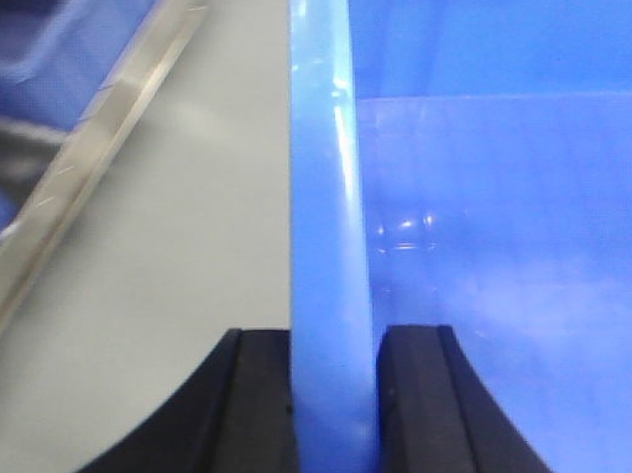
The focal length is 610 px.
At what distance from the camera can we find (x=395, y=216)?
313mm

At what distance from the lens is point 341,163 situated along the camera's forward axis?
0.335 ft

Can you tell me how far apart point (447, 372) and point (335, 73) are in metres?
0.055

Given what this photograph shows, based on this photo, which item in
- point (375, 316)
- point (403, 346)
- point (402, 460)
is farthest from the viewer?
point (375, 316)

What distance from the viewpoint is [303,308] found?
0.346 ft

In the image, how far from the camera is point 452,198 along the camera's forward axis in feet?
1.013

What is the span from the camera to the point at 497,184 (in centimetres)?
31.5

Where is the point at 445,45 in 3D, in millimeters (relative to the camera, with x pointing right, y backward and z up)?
(62, -289, 92)

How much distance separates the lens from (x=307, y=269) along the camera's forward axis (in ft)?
0.363

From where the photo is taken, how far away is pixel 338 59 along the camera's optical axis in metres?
0.111

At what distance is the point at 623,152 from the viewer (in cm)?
31.7

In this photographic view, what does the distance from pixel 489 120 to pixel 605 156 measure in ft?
0.202

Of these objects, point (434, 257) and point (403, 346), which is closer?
point (403, 346)

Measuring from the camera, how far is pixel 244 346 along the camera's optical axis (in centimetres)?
10.3

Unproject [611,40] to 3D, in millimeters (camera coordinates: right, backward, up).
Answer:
(141, -286, 94)

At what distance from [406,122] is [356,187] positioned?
24.2cm

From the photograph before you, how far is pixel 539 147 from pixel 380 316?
131mm

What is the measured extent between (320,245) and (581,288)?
0.218 metres

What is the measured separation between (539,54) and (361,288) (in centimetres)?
23.0

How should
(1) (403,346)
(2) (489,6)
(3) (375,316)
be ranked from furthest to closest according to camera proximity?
(3) (375,316), (2) (489,6), (1) (403,346)

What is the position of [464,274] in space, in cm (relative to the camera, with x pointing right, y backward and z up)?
(7.0, -29.1, -1.8)

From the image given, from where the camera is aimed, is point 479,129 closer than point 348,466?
No

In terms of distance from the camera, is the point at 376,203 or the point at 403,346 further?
the point at 376,203
